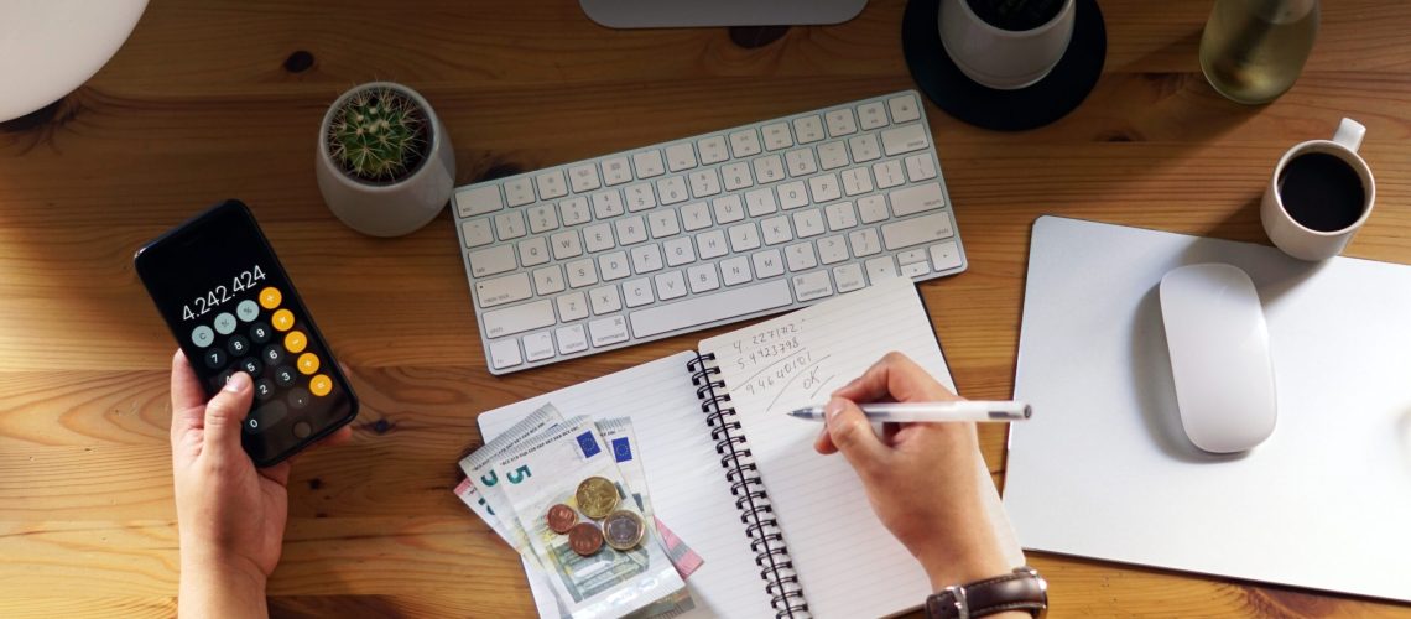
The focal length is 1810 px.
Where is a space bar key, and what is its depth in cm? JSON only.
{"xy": [709, 307], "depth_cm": 105.5}
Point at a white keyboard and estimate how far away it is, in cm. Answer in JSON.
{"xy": [703, 230], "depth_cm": 106.4}
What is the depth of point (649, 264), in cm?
105.9
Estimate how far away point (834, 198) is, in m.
1.069
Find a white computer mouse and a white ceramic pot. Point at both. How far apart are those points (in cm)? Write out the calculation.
White computer mouse: at (1219, 357), depth ≈ 101.7 cm
White ceramic pot: at (389, 196), depth ≈ 102.6 cm
Offset across the image ≈ 47.7 cm
Depth offset = 102.6 - 101.7 = 0.9 cm
Straight-line distance = sqrt(offset across the image^2 + depth offset^2) = sqrt(47.7^2 + 0.9^2) = 47.7 cm
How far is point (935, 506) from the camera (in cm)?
99.7
